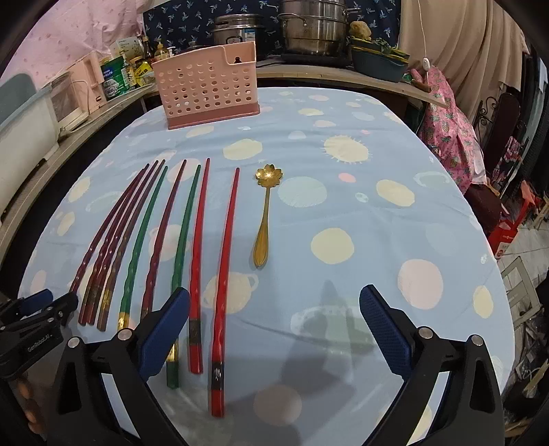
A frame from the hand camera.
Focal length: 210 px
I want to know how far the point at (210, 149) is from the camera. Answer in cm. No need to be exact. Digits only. 28
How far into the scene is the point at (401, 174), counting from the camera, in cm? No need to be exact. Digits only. 23
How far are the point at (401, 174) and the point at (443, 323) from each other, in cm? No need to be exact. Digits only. 18
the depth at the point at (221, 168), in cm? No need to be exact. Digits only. 24
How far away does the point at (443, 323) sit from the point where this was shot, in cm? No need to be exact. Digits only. 12
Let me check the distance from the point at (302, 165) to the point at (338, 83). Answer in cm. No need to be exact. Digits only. 51
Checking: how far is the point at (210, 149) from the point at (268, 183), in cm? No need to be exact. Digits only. 12
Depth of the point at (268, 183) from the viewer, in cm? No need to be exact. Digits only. 22
